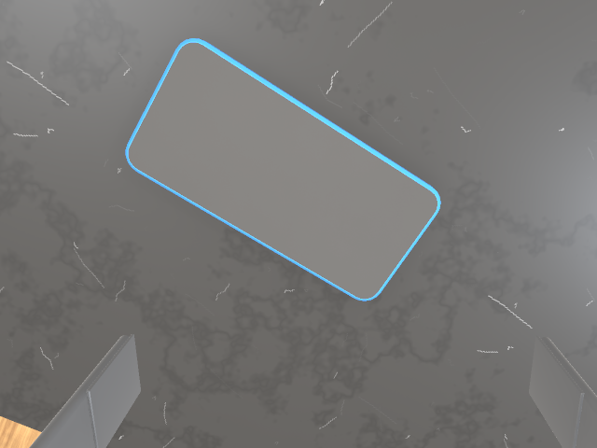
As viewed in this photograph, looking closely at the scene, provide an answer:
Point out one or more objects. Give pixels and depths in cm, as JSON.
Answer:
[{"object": "phone", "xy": [279, 172], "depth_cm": 26.6}]

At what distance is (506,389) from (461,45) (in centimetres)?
20.8

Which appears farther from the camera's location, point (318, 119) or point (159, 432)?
point (159, 432)

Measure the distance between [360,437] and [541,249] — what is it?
0.163 metres

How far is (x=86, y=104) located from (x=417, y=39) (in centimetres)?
17.5

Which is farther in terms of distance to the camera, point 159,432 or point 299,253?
point 159,432

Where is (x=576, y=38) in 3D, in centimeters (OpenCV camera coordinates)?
(14.1, -9.4, 24.6)

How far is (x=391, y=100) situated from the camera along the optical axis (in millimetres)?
260

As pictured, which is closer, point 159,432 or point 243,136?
point 243,136

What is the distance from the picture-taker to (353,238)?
0.901 ft

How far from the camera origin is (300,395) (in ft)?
1.033

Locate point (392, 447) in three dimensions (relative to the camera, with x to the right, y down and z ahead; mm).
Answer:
(61, 145, 323)

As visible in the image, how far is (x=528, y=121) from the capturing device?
0.259m

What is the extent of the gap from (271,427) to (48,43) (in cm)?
25.5

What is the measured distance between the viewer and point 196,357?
311 millimetres

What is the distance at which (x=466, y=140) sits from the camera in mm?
264

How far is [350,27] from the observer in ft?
0.825

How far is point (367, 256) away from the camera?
0.277 meters
